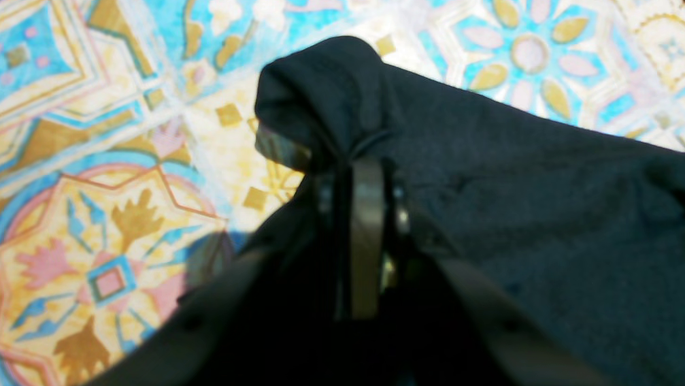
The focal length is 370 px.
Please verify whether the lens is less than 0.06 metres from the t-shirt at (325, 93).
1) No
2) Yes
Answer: 1
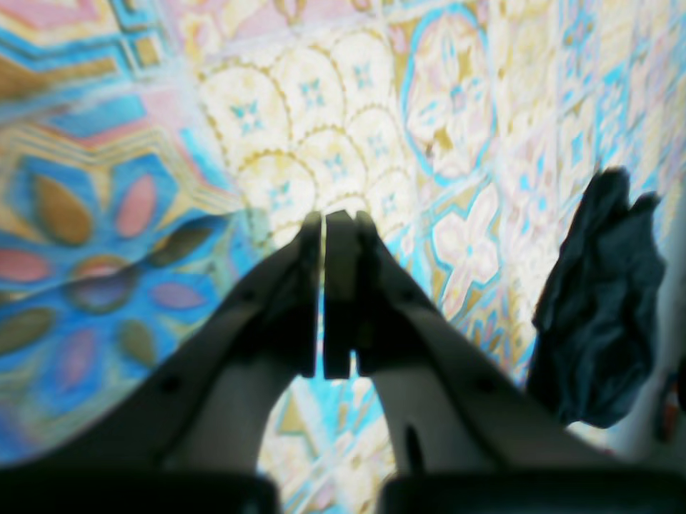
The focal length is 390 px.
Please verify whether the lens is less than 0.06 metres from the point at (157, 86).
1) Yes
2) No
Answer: 2
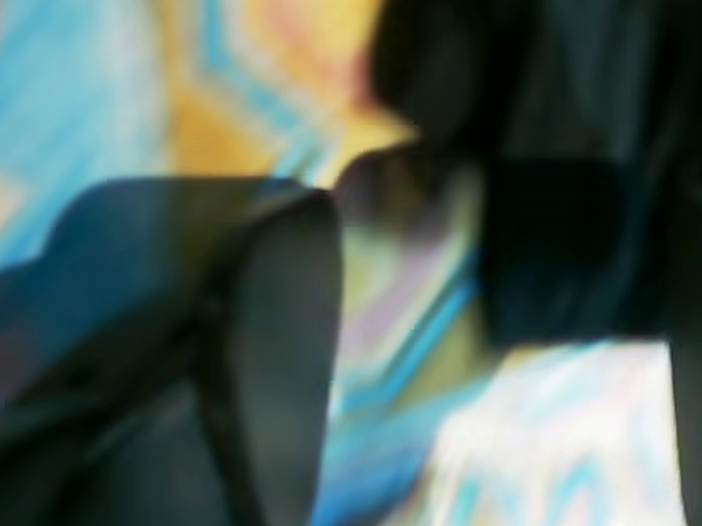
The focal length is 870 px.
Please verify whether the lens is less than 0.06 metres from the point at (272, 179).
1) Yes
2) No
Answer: 2
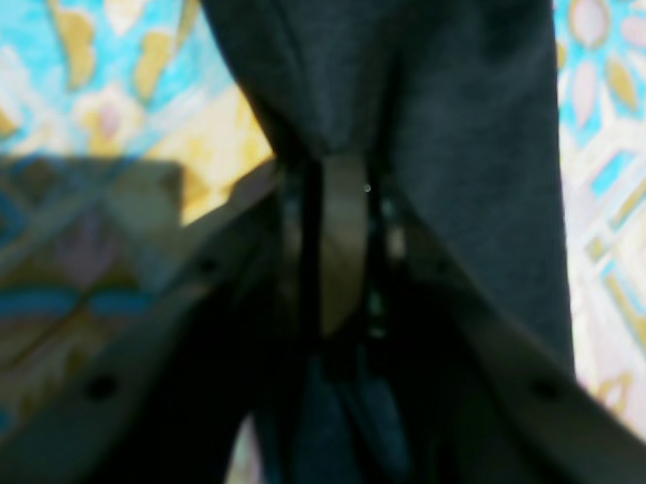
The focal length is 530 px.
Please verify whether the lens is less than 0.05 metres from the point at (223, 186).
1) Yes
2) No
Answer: 2
